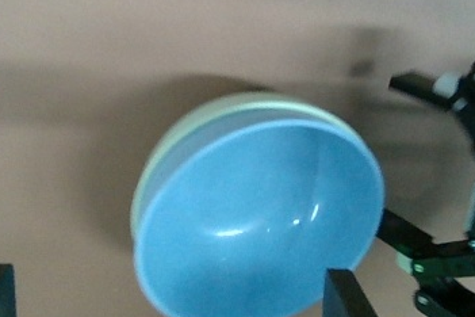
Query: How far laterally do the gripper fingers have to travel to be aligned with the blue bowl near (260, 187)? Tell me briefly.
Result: About 4.4 cm right.
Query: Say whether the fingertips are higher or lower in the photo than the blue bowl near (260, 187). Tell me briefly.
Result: The fingertips are lower in the photo.
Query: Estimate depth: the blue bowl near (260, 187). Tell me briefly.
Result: Roughly 30.8 cm.
